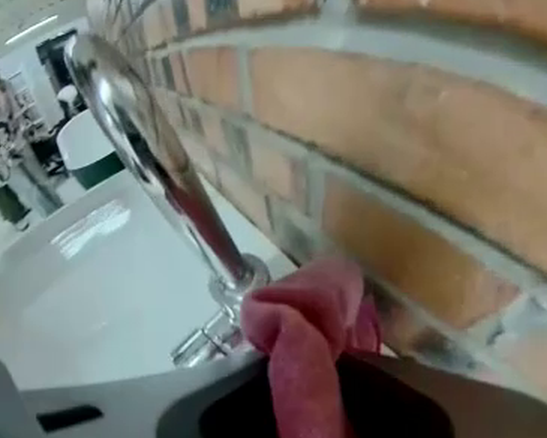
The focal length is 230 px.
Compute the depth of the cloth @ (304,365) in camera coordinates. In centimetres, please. about 7.0 cm
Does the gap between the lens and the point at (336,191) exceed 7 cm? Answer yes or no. yes
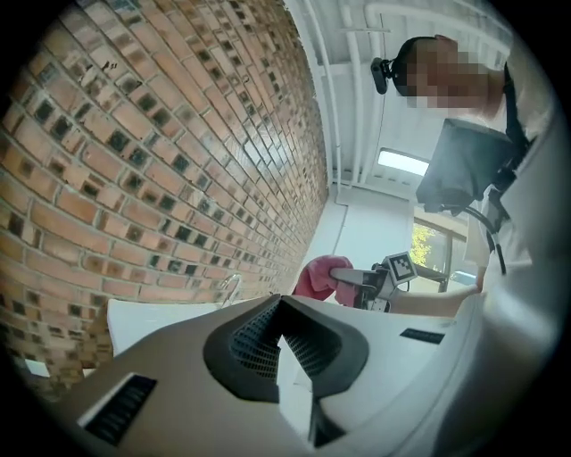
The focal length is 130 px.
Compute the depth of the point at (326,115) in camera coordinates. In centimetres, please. about 105.6 cm
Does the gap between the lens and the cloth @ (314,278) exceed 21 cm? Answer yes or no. yes
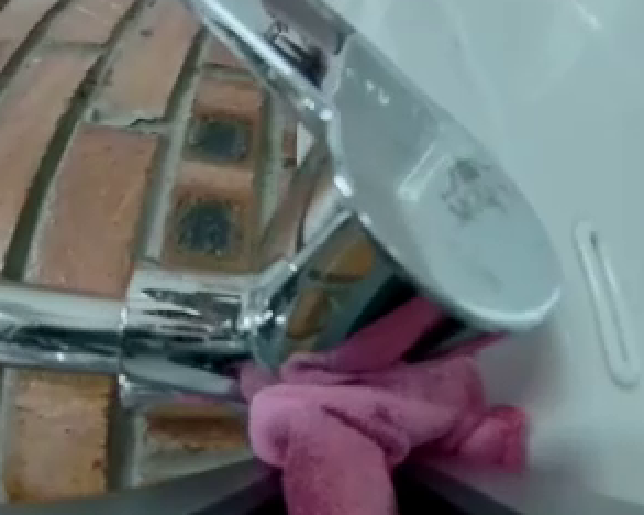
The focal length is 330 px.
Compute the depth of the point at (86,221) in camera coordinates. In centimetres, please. about 15.3 cm
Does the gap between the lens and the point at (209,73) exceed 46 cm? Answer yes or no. no
